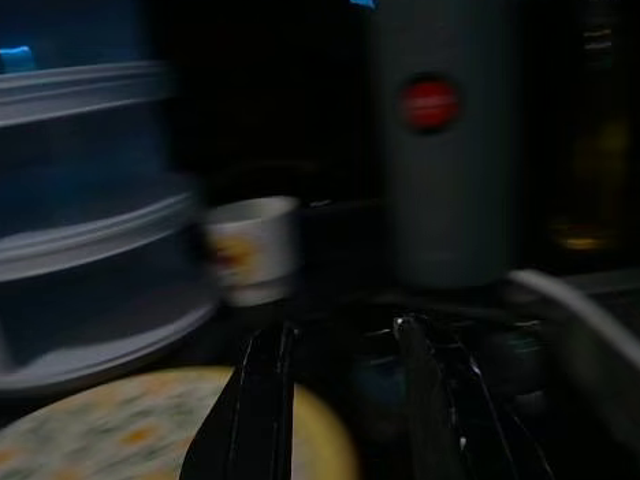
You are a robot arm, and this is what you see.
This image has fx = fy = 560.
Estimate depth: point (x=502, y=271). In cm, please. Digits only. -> 46.9
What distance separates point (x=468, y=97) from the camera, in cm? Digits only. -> 41.2
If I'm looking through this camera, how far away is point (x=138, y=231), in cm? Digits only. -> 39.9
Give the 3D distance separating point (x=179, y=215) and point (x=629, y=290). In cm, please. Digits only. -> 38.0
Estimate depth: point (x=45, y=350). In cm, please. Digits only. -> 41.5
